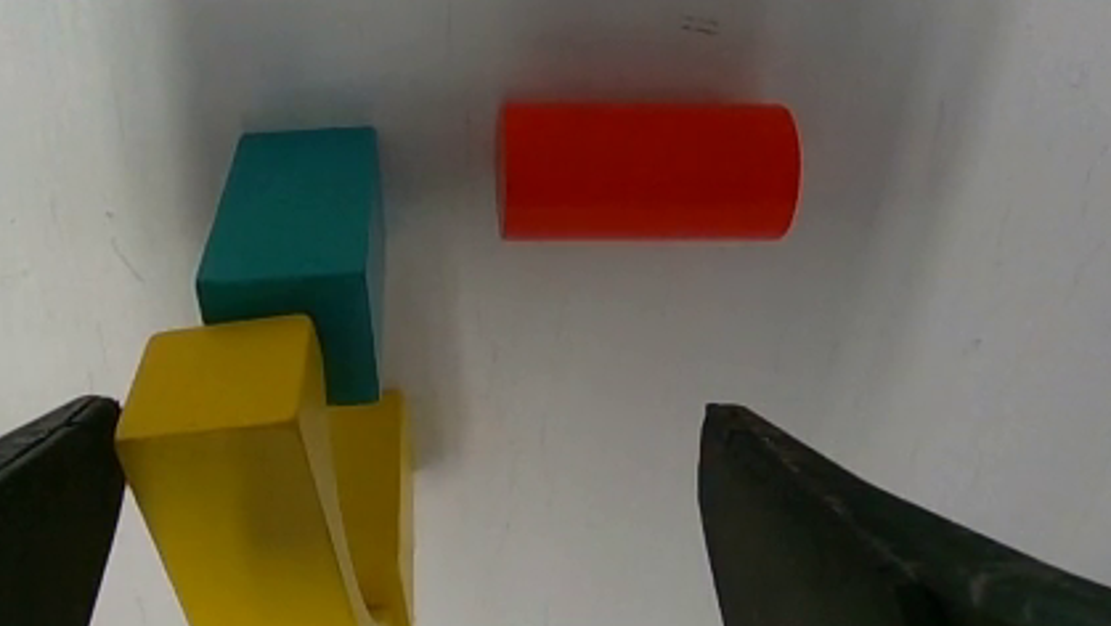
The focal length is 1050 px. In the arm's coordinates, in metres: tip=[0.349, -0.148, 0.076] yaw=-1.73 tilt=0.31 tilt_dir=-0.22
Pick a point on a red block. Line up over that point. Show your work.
Red block: at (589, 168)
Where the gripper would land: (413, 218)
Offset right in the picture ≈ 0.030 m
Offset up in the picture ≈ 0.019 m
Picture right, in the arm's axes = (cos(yaw), sin(yaw)) = (cos(-1.73), sin(-1.73)) = (-0.159, -0.987)
Picture up, in the arm's axes = (-sin(yaw), cos(yaw)) = (0.987, -0.159)
Move = offset right × picture right + offset up × picture up = 0.030 × (-0.159, -0.987) + 0.019 × (0.987, -0.159) = (0.014, -0.033) m
New position = tip + move = (0.349, -0.148) + (0.014, -0.033) = (0.363, -0.181) m
Distance to move = √(0.014² + (-0.033)²) = 0.036 m
Lined up already (within 0.02 m)? 0.036 ≥ 0.02, so no
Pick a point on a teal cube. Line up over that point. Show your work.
Teal cube: at (295, 245)
Where the gripper would land: (413, 218)
Offset right in the picture ≈ -0.017 m
Offset up in the picture ≈ 0.018 m, ignoring height (the point only appears below the landing spot because of the viewpoint)
Picture right, in the arm's axes = (cos(yaw), sin(yaw)) = (cos(-1.73), sin(-1.73)) = (-0.159, -0.987)
Picture up, in the arm's axes = (-sin(yaw), cos(yaw)) = (0.987, -0.159)
Move = offset right × picture right + offset up × picture up = -0.017 × (-0.159, -0.987) + 0.018 × (0.987, -0.159) = (0.020, 0.014) m
New position = tip + move = (0.349, -0.148) + (0.020, 0.014) = (0.369, -0.134) m
Distance to move = √(0.020² + 0.014²) = 0.024 m
Lined up already (within 0.02 m)? 0.024 ≥ 0.02, so no
